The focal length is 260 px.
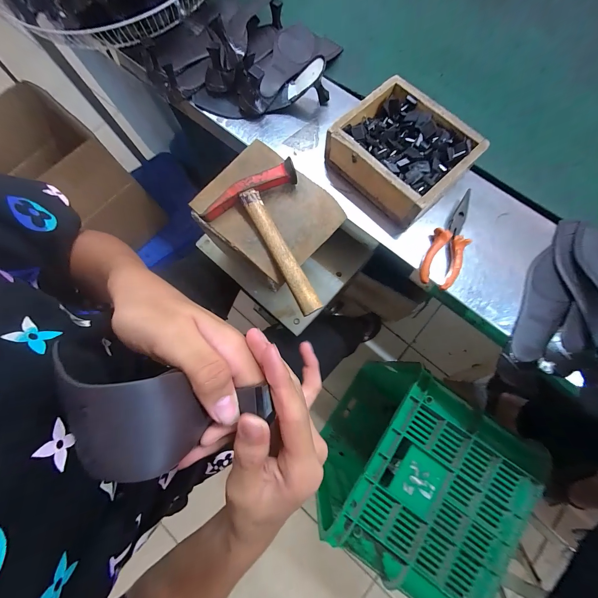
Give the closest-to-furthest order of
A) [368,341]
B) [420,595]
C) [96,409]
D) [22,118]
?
1. [96,409]
2. [420,595]
3. [22,118]
4. [368,341]

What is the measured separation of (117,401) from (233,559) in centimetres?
16.9

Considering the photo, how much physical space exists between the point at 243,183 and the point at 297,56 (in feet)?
1.00

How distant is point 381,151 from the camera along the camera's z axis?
0.41 meters

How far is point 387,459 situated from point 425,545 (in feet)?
0.52

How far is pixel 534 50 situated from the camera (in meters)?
0.50

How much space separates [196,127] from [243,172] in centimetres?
80.5

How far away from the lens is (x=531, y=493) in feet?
1.71

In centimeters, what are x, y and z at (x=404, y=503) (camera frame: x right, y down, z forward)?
(20.7, 40.2, 51.5)

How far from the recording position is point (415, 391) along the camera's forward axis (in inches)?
22.09

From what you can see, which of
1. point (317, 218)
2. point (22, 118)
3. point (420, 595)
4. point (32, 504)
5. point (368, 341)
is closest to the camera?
point (32, 504)

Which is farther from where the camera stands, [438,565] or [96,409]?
[438,565]

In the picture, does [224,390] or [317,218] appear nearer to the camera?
[224,390]

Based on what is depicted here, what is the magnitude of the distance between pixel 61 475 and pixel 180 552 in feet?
0.57

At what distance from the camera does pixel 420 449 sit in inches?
21.43

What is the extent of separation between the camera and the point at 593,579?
425 mm

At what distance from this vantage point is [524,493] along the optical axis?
52.5 centimetres

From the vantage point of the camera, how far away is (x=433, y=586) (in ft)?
1.58

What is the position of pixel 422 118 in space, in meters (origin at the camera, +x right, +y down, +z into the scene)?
(0.183, -0.268, 0.390)

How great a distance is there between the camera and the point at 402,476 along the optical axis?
53.2 centimetres

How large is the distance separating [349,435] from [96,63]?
1750 millimetres

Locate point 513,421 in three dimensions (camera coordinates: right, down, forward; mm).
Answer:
(634, 360, 773)

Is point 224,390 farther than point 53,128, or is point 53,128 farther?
point 53,128
